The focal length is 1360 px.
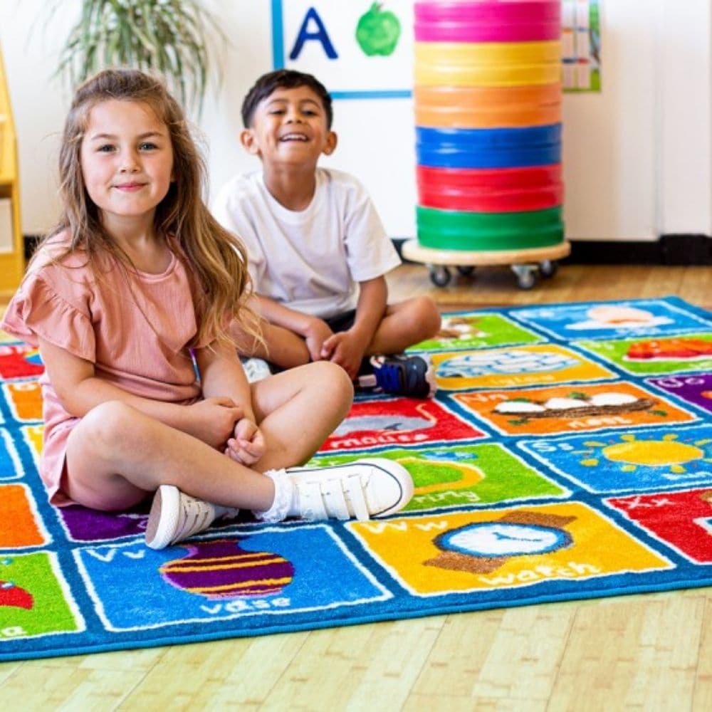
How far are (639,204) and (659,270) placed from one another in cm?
20

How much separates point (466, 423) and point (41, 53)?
7.07 feet

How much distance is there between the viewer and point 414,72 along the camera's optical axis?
11.0ft

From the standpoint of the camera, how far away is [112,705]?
125 centimetres

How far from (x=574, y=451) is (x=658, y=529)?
35 cm

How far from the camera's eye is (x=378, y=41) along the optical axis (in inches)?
144

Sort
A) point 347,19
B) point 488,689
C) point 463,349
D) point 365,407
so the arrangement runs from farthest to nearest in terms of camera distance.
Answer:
point 347,19
point 463,349
point 365,407
point 488,689

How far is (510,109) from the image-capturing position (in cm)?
323

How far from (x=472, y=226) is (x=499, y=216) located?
0.23ft

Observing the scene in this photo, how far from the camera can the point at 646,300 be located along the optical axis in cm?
311

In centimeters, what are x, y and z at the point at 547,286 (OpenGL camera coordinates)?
(48, 17, -341)

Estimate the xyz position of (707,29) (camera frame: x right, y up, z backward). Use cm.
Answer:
(90, 83, -347)

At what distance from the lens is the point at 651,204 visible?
3.64m

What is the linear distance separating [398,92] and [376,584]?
7.88 ft

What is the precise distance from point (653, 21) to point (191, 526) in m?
2.37

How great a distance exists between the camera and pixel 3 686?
1.29 meters

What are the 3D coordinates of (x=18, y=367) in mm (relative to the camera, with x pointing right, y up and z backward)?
(-651, -23, -2629)

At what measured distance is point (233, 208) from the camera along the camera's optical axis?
7.79ft

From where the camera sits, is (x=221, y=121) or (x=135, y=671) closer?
(x=135, y=671)

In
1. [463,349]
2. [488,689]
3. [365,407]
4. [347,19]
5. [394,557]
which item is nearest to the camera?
[488,689]

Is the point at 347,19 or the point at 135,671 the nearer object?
the point at 135,671

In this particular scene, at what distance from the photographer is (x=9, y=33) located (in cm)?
378

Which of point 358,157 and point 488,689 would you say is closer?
point 488,689
